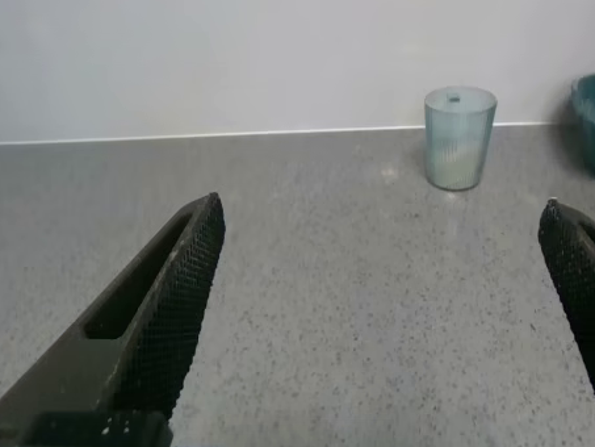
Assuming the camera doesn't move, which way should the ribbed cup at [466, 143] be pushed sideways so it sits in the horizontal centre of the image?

Left

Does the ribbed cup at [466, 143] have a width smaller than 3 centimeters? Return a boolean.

False

